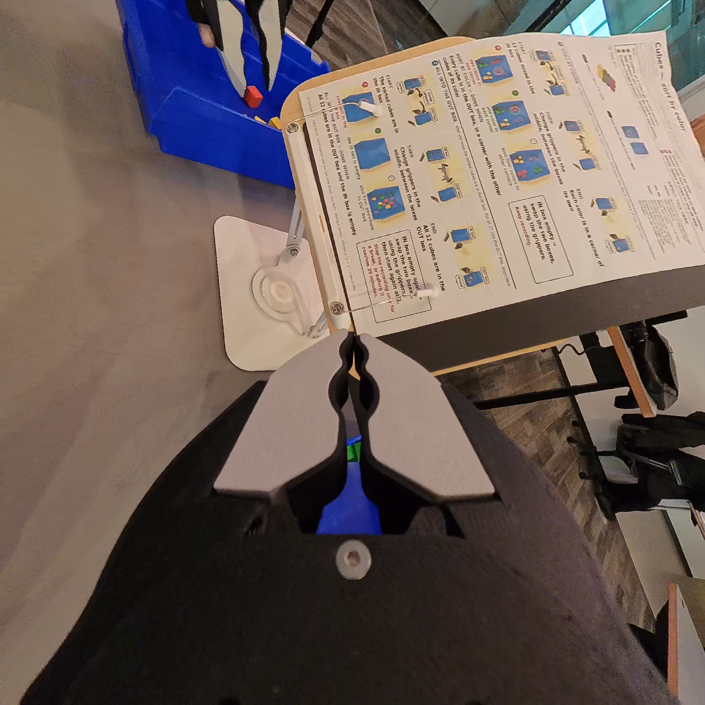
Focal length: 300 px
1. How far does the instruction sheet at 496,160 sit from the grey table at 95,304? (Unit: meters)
0.419m
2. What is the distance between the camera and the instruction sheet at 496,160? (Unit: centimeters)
28.7cm
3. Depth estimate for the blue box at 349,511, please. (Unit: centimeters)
40.7cm
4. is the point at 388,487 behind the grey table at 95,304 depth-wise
Nope
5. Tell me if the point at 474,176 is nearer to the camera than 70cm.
Yep
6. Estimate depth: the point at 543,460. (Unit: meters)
2.819m
